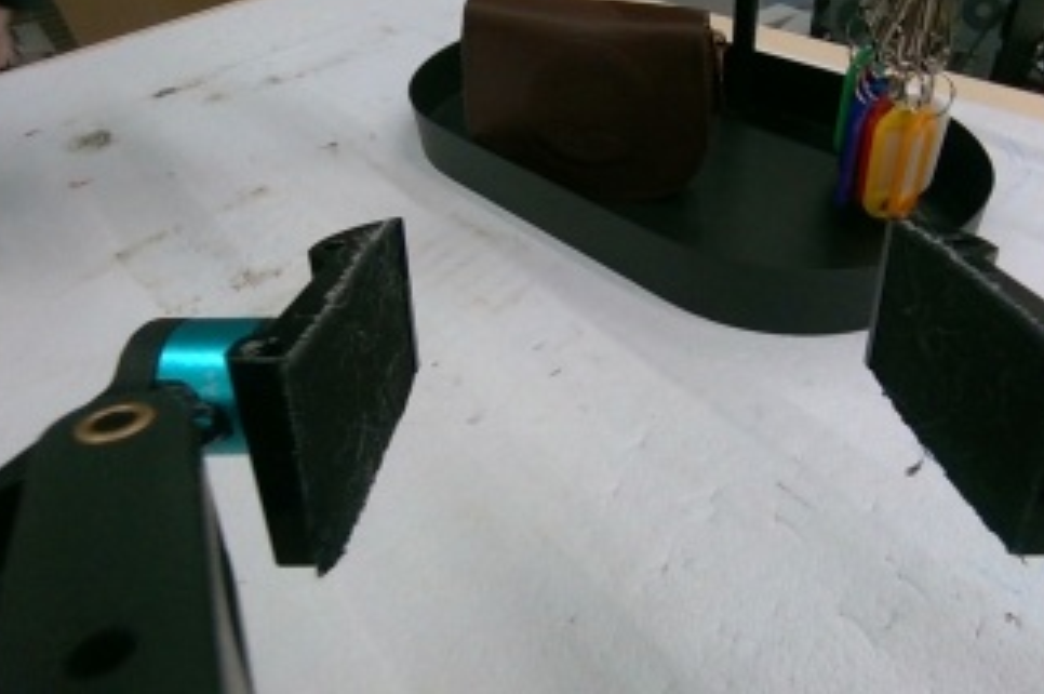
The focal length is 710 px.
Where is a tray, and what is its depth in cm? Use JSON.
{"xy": [802, 248], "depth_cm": 28.7}
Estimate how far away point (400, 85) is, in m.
0.444
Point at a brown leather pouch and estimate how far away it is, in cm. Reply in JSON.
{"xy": [588, 69], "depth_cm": 27.8}
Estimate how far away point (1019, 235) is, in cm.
28.4
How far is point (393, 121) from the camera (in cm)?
40.5
